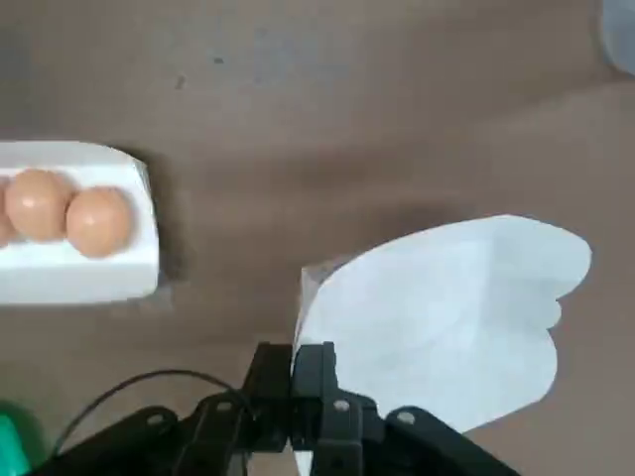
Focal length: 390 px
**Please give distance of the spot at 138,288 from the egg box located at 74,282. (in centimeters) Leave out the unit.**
5.5

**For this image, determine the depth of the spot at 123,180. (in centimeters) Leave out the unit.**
30.8

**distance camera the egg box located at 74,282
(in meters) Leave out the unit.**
0.319

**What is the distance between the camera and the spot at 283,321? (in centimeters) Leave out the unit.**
36.3

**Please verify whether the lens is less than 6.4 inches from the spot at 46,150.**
No.

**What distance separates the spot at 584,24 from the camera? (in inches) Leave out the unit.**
11.5

